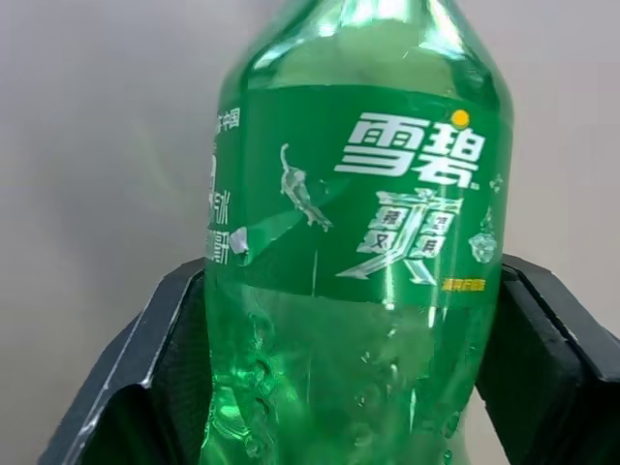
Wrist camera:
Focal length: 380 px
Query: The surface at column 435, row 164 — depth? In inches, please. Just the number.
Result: 2.4
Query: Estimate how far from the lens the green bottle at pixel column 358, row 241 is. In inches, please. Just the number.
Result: 2.5
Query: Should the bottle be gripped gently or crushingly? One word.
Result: Gently
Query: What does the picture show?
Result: A green plastic bottle with a green label bearing white Chinese characters sits between two dark gripper fingers against a plain grey background.
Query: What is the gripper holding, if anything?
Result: It appears to be holding a green plastic bottle.
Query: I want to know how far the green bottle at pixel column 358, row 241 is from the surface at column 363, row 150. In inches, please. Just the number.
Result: 0.6
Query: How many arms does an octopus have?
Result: An octopus has eight arms.
